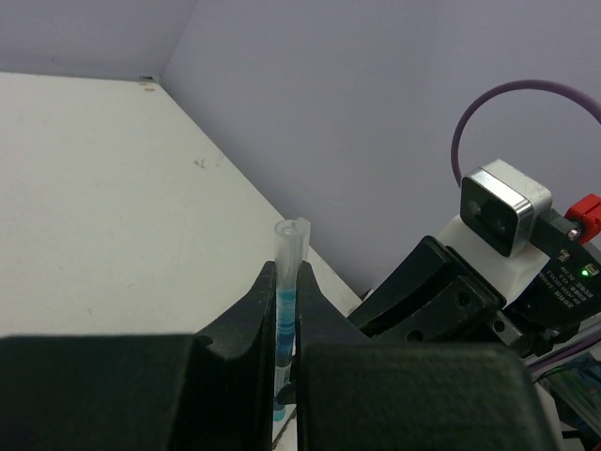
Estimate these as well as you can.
What's the depth of the spot at pixel [142, 69] in this frame?
844 millimeters
What's the depth of the spot at pixel [319, 60] in this frame?
739 millimeters
What's the depth of the spot at pixel [446, 57] in this frame?
643 millimeters
What's the depth of the spot at pixel [83, 205] in this frame?
515 millimeters
